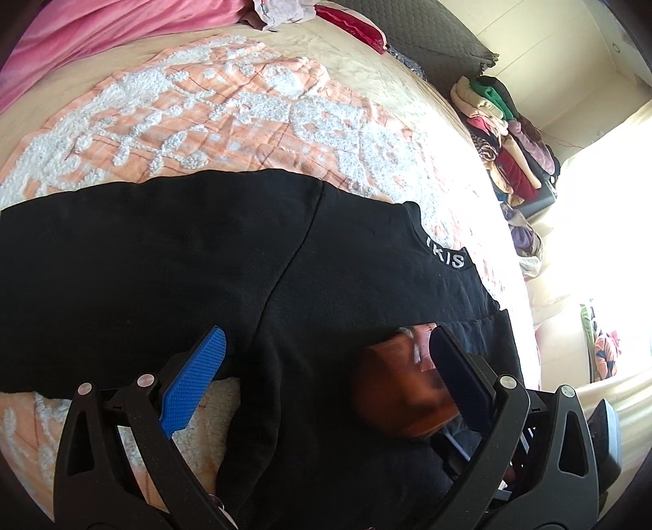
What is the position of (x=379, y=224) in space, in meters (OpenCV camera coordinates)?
(0.052, -0.034, 0.239)

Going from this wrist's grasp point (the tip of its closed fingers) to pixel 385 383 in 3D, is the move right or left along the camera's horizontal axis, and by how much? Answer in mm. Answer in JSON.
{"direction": "right", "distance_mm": 38}

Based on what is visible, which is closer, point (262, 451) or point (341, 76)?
point (262, 451)

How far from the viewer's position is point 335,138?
296 millimetres

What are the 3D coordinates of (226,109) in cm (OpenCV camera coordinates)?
(-10.6, -16.3, 22.0)

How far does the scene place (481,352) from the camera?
273 millimetres

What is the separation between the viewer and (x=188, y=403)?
0.225 ft

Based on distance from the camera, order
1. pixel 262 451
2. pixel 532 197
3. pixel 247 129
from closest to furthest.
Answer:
pixel 262 451 < pixel 247 129 < pixel 532 197

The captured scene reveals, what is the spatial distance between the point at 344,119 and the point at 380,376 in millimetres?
341

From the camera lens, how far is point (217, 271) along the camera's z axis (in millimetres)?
137

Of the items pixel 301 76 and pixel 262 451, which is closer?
pixel 262 451

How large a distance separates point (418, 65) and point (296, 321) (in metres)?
1.93

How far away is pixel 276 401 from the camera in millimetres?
122

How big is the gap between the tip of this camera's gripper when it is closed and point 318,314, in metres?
0.04

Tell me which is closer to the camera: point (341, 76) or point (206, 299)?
point (206, 299)

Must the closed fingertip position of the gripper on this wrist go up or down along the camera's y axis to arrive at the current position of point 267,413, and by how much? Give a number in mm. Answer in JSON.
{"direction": "down", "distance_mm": 49}

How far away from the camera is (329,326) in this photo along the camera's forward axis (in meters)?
0.17

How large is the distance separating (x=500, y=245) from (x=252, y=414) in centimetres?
66.8

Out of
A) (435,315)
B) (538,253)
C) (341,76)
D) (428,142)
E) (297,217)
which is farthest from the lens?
(538,253)

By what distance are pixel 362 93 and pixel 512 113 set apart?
1539 millimetres

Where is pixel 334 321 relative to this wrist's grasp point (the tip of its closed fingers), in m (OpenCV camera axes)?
(0.007, 0.008, 0.042)

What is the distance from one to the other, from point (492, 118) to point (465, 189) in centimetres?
118.5

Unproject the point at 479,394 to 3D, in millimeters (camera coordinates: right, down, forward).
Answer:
(50, 43, 62)

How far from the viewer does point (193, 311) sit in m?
0.12

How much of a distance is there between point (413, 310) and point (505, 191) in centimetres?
175.9

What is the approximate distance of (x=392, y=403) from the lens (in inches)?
5.31

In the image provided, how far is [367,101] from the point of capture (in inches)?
16.75
